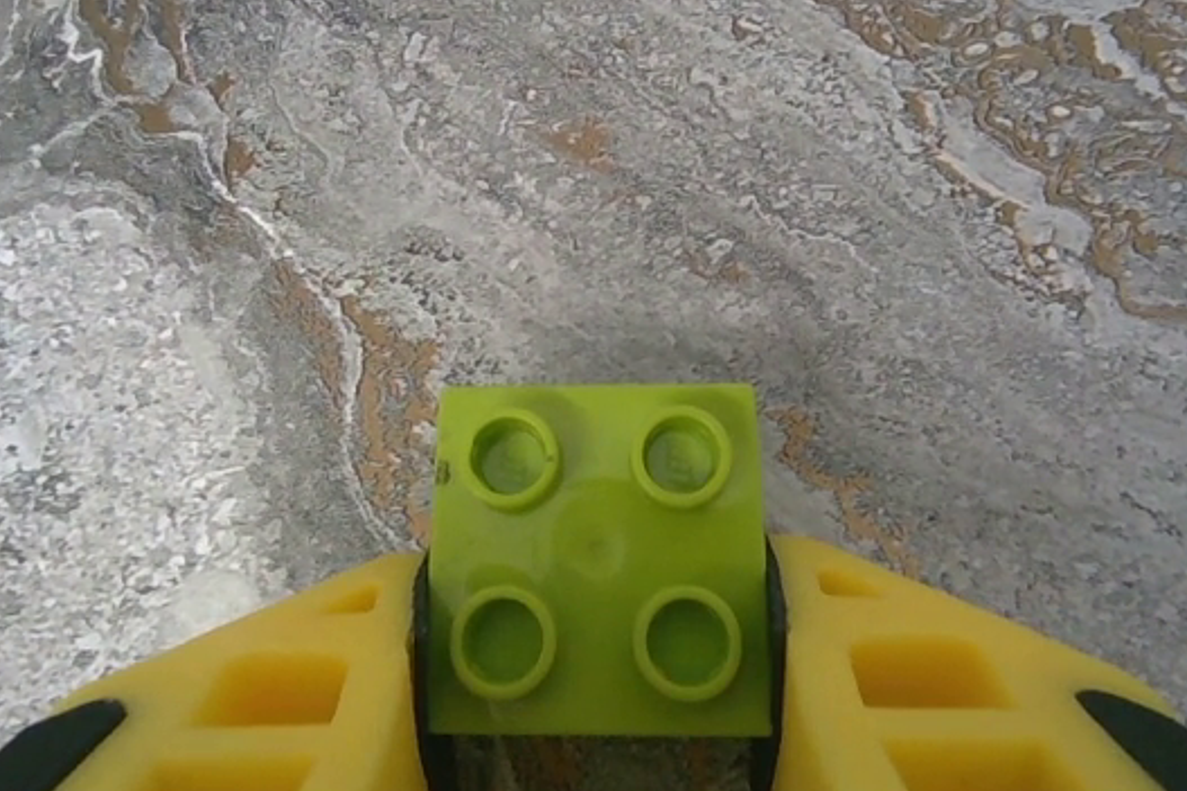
camera to the square four-stud lime-green lego brick distance pls
Answer in a sentence. Answer: The z-distance from the camera to the square four-stud lime-green lego brick is 8.3 centimeters.
I'd like to know the width of the square four-stud lime-green lego brick. Answer in a sentence. Answer: The estimated width of the square four-stud lime-green lego brick is 3.1 centimeters.
